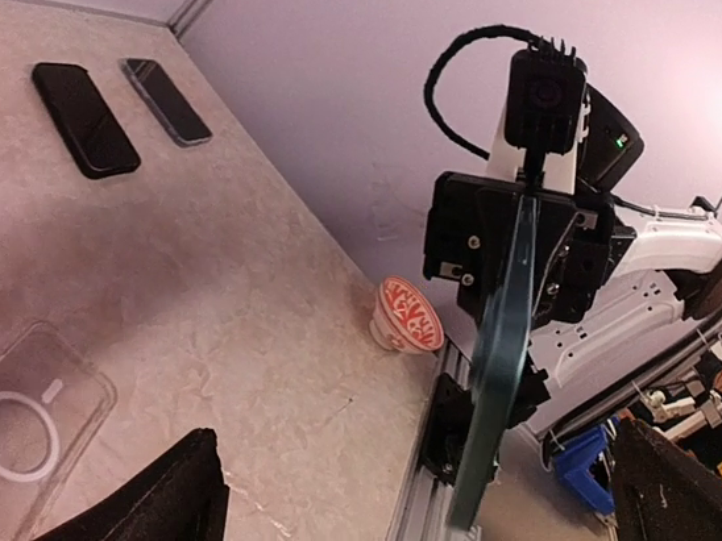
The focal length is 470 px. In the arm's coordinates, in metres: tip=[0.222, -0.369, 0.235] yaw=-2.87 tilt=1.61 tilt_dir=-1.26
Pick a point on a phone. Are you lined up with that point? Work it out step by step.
Phone: pixel (95, 138)
Spot straight below the gripper: (416, 456)
Offset right in the picture ~ -0.217 m
Offset up in the picture ~ 0.306 m
Picture right, in the arm's axes = (cos(yaw), sin(yaw)) = (cos(-2.87), sin(-2.87)) = (-0.963, -0.268)
Picture up, in the arm's axes = (-sin(yaw), cos(yaw)) = (0.268, -0.963)
Move = offset right * picture right + offset up * picture up = -0.217 * (-0.963, -0.268) + 0.306 * (0.268, -0.963) = (0.291, -0.237) m
New position = tip + move = (0.222, -0.369) + (0.291, -0.237) = (0.513, -0.606) m
Length of the move = sqrt(0.291**2 + (-0.237)**2) = 0.375 m
Lined up (within 0.02 m)? 0.375 >= 0.02, so no
